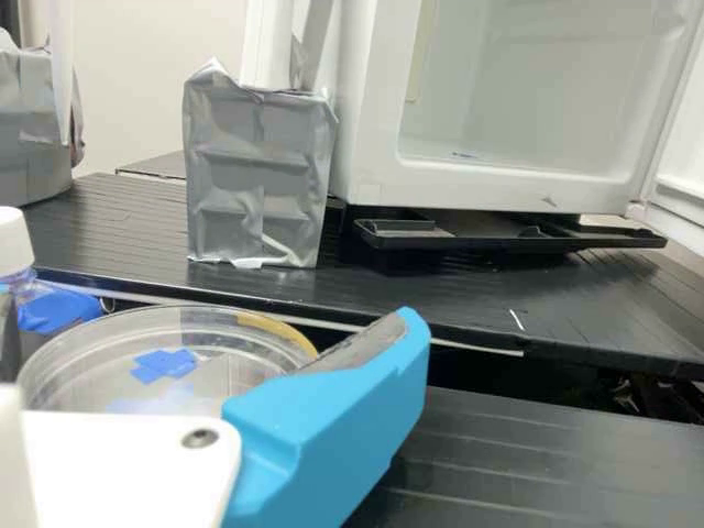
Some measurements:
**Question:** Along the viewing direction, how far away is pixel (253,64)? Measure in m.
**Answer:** It's about 0.281 meters away.

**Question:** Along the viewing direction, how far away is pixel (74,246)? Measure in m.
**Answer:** It's about 0.318 meters away.

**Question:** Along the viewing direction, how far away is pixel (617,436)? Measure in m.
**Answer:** It's about 0.189 meters away.

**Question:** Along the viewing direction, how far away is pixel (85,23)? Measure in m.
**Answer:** It's about 0.766 meters away.

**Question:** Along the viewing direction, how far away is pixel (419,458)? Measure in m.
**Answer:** It's about 0.163 meters away.

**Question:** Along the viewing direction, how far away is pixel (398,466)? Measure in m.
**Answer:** It's about 0.158 meters away.

